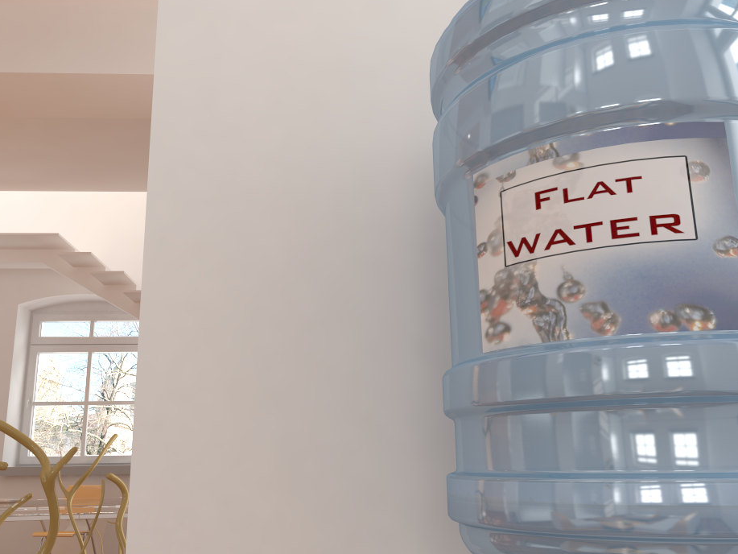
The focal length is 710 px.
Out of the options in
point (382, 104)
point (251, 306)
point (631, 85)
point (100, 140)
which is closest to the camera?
point (631, 85)

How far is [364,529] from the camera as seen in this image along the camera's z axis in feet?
2.91

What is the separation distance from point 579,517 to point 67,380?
960 centimetres

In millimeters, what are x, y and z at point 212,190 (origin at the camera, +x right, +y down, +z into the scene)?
(-217, -119, 982)

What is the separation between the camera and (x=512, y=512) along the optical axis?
1.83 ft

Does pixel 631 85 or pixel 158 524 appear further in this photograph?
pixel 158 524

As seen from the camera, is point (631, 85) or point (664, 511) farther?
point (631, 85)

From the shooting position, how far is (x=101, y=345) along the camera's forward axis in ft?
24.7

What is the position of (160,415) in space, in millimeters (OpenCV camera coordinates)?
(-266, 177, 903)

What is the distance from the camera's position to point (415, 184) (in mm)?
1005

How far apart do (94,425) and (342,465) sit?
9.00 meters

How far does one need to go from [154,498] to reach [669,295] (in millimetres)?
651

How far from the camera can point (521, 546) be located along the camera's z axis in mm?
560

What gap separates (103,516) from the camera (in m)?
4.93

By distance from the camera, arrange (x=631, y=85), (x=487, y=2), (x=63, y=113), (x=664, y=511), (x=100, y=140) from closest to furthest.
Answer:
1. (x=664, y=511)
2. (x=631, y=85)
3. (x=487, y=2)
4. (x=63, y=113)
5. (x=100, y=140)

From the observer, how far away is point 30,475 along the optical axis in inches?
267

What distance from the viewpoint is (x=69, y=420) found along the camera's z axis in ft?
29.6

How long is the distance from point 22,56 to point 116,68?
1.58 feet

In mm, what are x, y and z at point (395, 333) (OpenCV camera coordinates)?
(35, 76, 950)

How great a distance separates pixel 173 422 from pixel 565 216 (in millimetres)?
569

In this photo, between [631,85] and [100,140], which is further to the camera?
[100,140]

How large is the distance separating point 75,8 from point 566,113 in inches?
150

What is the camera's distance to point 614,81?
1.89ft
